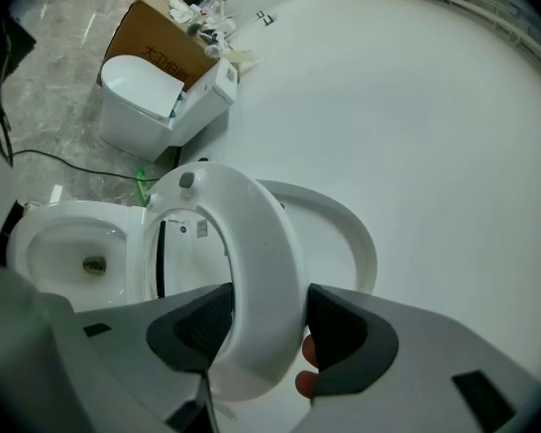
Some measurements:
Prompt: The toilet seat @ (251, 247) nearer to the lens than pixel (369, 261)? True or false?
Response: true

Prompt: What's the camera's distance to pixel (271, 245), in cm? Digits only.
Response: 9.1

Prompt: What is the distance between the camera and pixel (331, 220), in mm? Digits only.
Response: 302

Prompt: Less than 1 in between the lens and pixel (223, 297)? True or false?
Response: false

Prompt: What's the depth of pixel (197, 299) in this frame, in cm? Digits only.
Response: 6.6

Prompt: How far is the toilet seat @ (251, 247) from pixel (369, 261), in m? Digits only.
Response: 0.260

